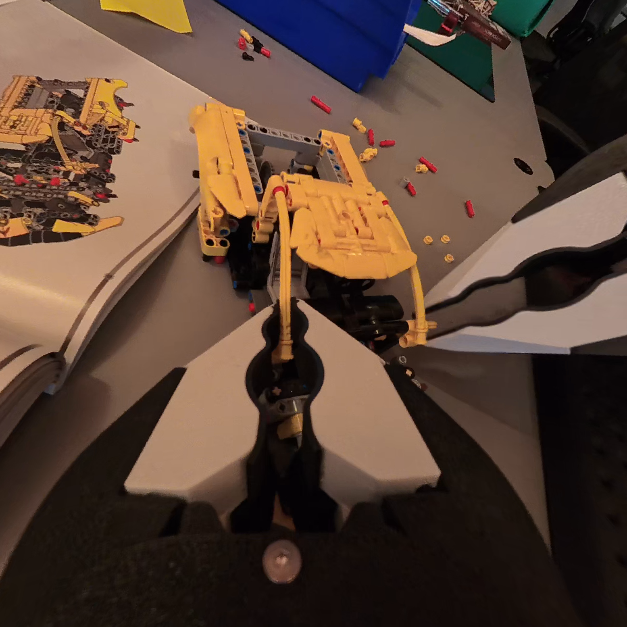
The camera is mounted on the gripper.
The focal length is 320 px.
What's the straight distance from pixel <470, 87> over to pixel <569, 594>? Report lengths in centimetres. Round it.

72 centimetres.

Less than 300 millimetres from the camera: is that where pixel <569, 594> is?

Yep.

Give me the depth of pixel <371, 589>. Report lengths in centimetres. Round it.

4 centimetres.

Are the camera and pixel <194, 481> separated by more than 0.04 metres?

Yep.

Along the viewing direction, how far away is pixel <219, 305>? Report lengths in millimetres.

187 millimetres.

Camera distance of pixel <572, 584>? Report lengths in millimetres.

178 millimetres.

